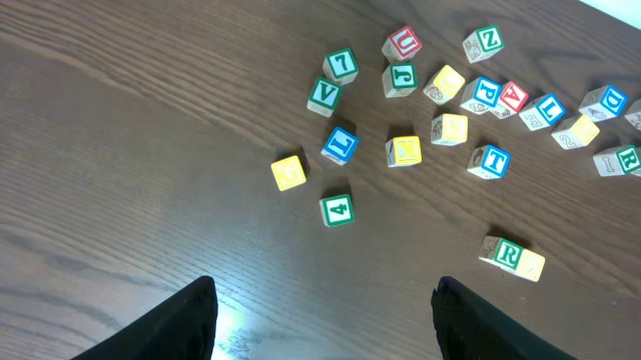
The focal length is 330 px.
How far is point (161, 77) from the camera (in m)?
0.37
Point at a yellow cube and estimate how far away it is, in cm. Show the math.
Position in the image: (285, 168)
Edges: (283, 159), (293, 186)
Size in the image = sqrt((293 - 283)**2 + (186 - 159)**2) = 29 px
True size ~ 3.1 cm
Distance from the camera = focal length * true size / size in the image = 330 * 3.1 / 29 = 35.3 cm
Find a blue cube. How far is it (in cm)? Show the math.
Position in the image: (342, 144)
Edges: (332, 160), (348, 133)
Size in the image = sqrt((348 - 332)**2 + (160 - 133)**2) = 31 px
True size ~ 3.5 cm
Distance from the camera = focal length * true size / size in the image = 330 * 3.5 / 31 = 37.3 cm
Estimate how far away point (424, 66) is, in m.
0.41
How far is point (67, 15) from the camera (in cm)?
36.0
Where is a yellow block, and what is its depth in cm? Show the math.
Position in the image: (451, 81)
Edges: (438, 73), (459, 89)
Size in the image = sqrt((459 - 438)**2 + (89 - 73)**2) = 26 px
True size ~ 3.0 cm
Distance from the camera = focal length * true size / size in the image = 330 * 3.0 / 26 = 38.1 cm
